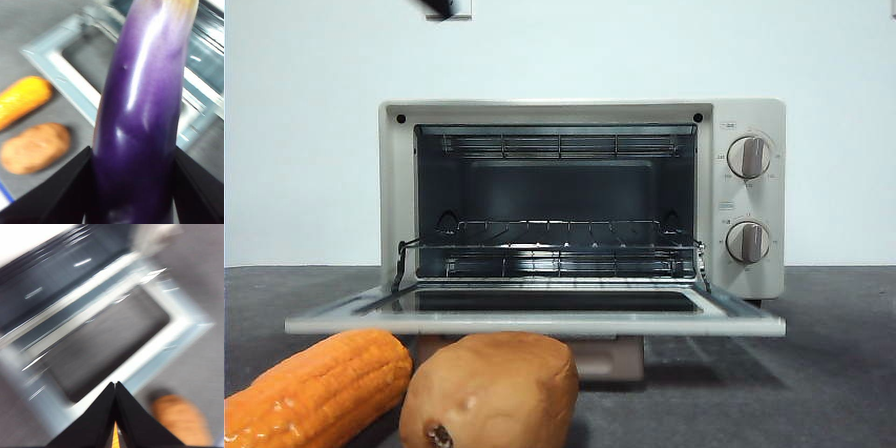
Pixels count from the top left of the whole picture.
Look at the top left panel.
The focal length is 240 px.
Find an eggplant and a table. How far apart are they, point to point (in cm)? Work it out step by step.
Eggplant: pixel (148, 74), depth ~ 9.3 cm
Table: pixel (2, 15), depth ~ 48.0 cm
Offset across the image ~ 29.9 cm
Depth offset = 48.0 - 9.3 = 38.7 cm
Straight-line distance = sqrt(offset across the image**2 + depth offset**2) = sqrt(29.9**2 + 38.7**2) = 48.9 cm
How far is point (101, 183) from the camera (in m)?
0.094
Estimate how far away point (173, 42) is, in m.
0.097
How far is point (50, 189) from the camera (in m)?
0.080
